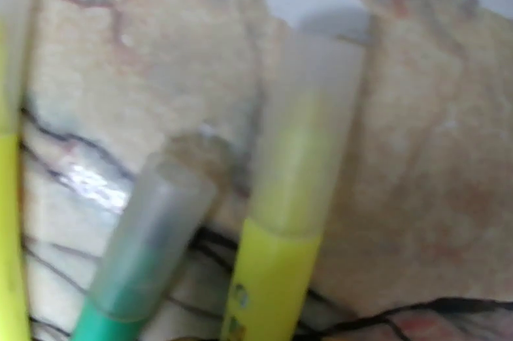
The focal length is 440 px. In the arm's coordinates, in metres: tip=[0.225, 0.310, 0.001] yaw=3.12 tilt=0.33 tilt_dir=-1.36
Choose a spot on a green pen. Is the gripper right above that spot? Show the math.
Green pen: at (106, 319)
Where the gripper would land: (274, 323)
Gap right in the picture ≈ -0.036 m
Gap up in the picture ≈ 0.003 m
Picture right, in the arm's axes = (cos(yaw), sin(yaw)) = (cos(3.12), sin(3.12)) = (-1.000, 0.022)
Picture up, in the arm's axes = (-sin(yaw), cos(yaw)) = (-0.022, -1.000)
Move = gap right × picture right + gap up × picture up = -0.036 × (-1.000, 0.022) + 0.003 × (-0.022, -1.000) = (0.036, -0.004) m
Goal = tip + move = (0.225, 0.310) + (0.036, -0.004) = (0.261, 0.306) m
Length of the move = √(0.036² + (-0.004)²) = 0.036 m
Lined up (within 0.02 m)? 0.036 ≥ 0.02, so no
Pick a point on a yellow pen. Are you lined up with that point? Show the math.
Yellow pen: at (270, 283)
Where the gripper would land: (274, 323)
Gap right in the picture ≈ 0.001 m
Gap up in the picture ≈ 0.017 m
Picture right, in the arm's axes = (cos(yaw), sin(yaw)) = (cos(3.12), sin(3.12)) = (-1.000, 0.022)
Picture up, in the arm's axes = (-sin(yaw), cos(yaw)) = (-0.022, -1.000)
Move = gap right × picture right + gap up × picture up = 0.001 × (-1.000, 0.022) + 0.017 × (-0.022, -1.000) = (-0.001, -0.017) m
Goal = tip + move = (0.225, 0.310) + (-0.001, -0.017) = (0.224, 0.293) m
Length of the move = √((-0.001)² + (-0.017)²) = 0.017 m
Lined up (within 0.02 m)? 0.017 < 0.02, so yes
